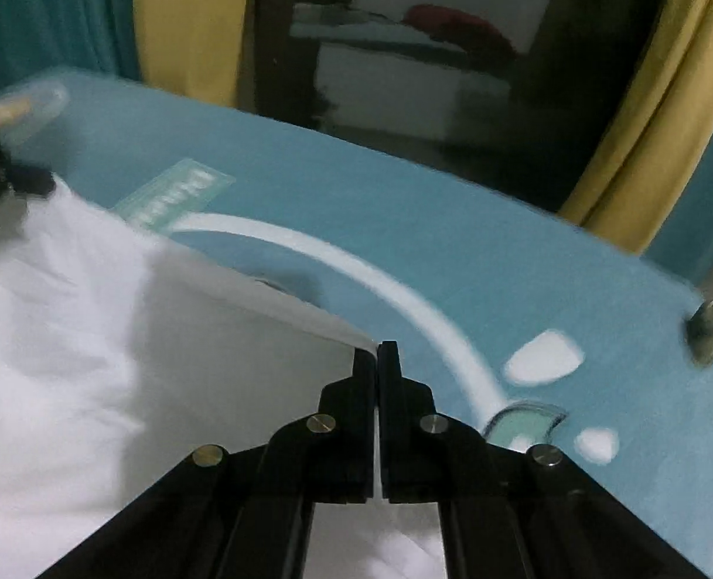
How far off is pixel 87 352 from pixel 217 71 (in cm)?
38.3

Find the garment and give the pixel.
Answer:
(55, 342)

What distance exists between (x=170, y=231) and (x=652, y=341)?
0.410 metres

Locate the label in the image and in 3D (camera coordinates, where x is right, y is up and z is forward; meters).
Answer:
(178, 199), at (-0.156, 0.076, 0.279)

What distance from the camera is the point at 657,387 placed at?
20.0 cm

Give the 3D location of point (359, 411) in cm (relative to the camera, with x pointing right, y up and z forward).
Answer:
(0.1, -3.1, 8.8)

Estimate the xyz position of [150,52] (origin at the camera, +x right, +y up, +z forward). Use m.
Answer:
(-0.301, 0.327, 0.367)

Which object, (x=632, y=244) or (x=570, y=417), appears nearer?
(x=570, y=417)

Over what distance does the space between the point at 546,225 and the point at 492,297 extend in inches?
5.50

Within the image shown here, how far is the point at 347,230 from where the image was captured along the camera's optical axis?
0.281 meters

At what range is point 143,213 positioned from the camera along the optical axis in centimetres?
25.9

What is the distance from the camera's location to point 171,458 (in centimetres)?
14.3

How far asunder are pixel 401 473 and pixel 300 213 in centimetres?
24.7

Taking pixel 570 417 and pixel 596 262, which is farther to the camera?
pixel 596 262

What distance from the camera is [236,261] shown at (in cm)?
24.2

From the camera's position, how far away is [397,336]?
216 millimetres

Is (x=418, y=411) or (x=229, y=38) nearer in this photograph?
(x=418, y=411)

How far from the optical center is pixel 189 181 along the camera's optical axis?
0.298 m

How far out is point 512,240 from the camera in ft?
0.978
